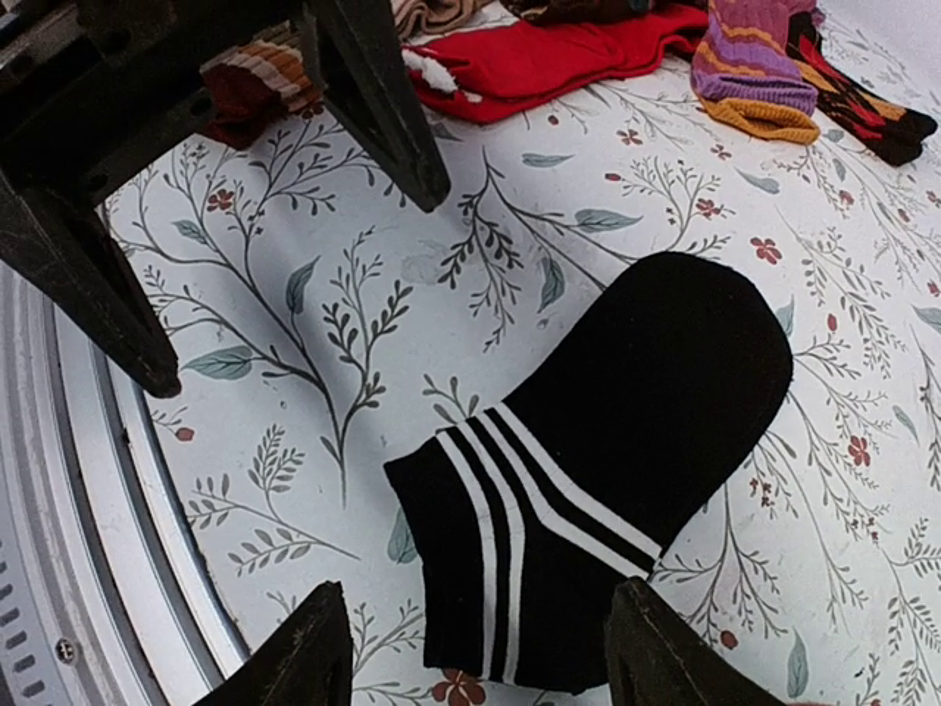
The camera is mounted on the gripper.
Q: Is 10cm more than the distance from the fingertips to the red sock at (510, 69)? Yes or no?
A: No
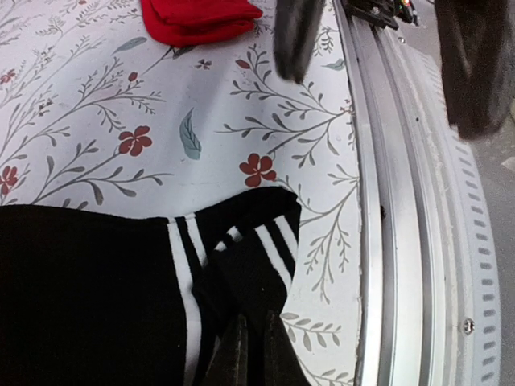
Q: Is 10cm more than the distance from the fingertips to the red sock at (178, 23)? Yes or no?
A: No
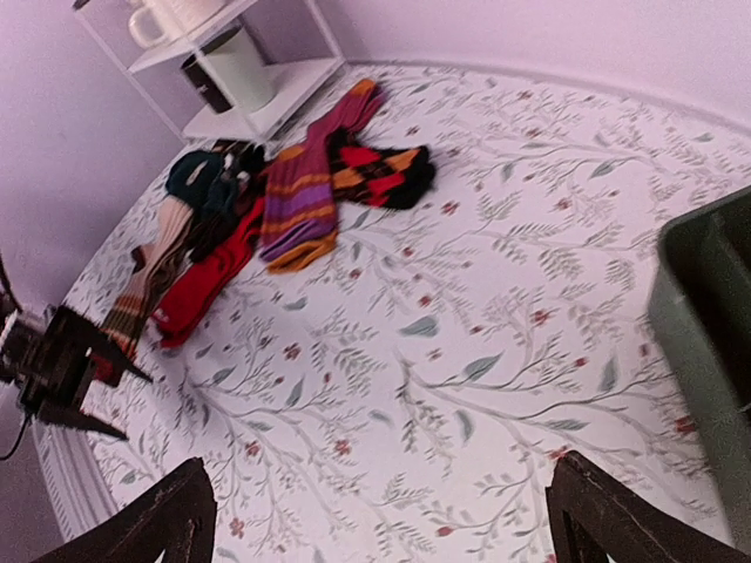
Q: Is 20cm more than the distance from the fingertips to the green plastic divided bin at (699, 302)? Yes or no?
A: No
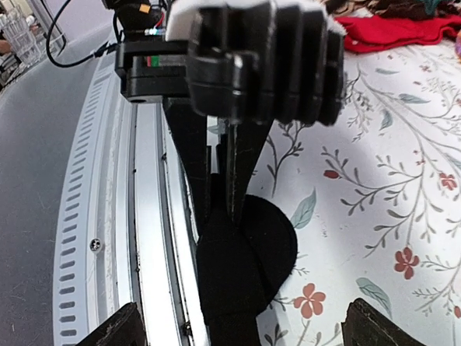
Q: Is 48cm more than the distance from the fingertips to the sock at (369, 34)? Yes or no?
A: Yes
